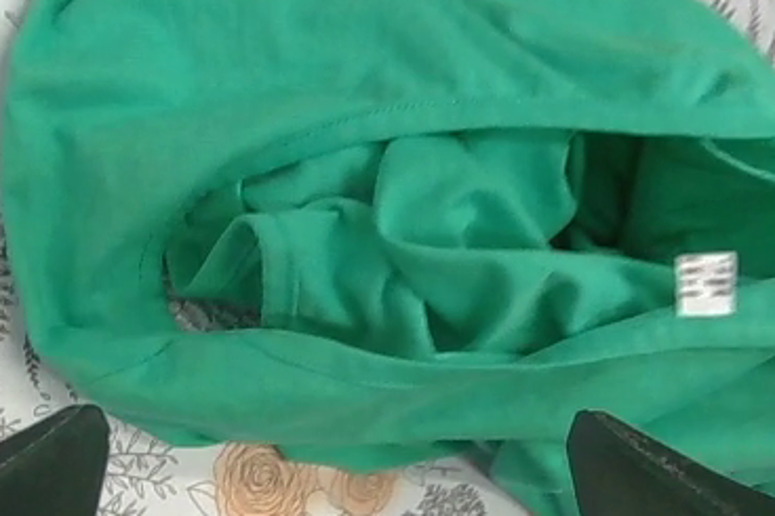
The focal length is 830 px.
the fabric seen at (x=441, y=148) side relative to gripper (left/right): right
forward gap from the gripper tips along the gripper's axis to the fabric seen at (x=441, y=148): 4.6 inches
